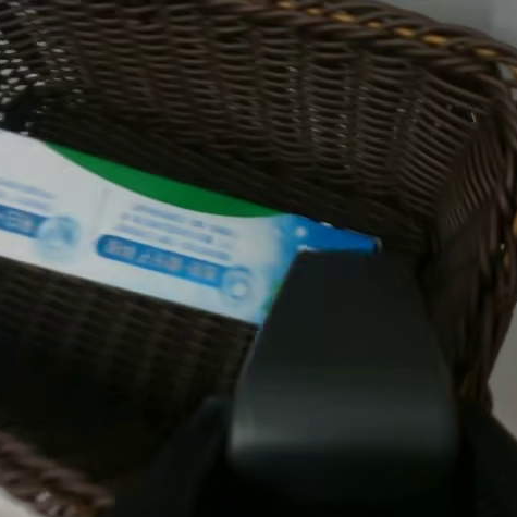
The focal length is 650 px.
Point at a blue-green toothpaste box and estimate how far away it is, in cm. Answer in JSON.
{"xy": [59, 209], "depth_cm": 22.3}
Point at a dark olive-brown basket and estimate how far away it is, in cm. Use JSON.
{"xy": [385, 122], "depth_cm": 26.3}
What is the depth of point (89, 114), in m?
0.34
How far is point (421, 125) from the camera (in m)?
0.25
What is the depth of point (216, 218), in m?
0.23
